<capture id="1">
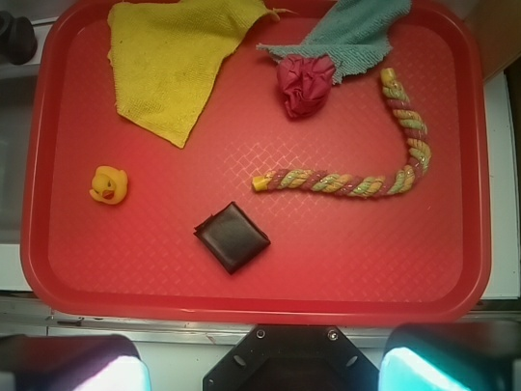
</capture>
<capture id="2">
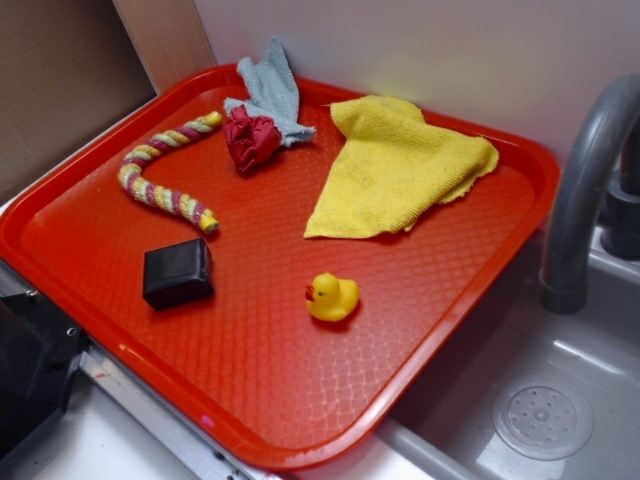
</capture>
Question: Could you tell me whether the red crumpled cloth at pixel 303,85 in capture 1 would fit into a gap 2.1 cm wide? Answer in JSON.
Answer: {"answer": false}

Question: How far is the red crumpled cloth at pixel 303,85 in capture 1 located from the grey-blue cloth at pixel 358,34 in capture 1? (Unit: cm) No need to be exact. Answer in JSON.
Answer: {"answer_cm": 9}

